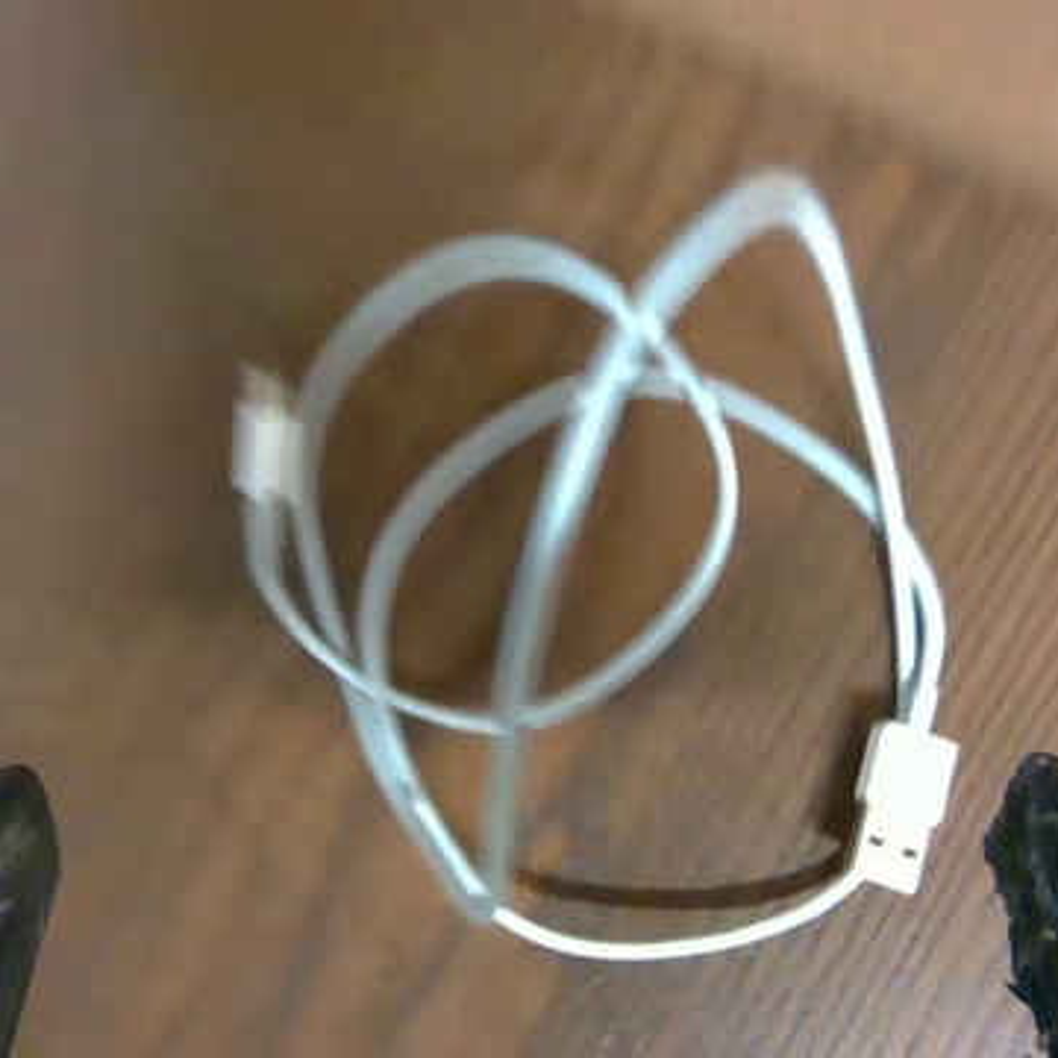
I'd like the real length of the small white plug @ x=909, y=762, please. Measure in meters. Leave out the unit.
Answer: 0.029
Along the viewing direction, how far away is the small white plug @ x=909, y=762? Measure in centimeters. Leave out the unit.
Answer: 17.6
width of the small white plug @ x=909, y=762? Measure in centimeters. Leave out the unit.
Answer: 1.5
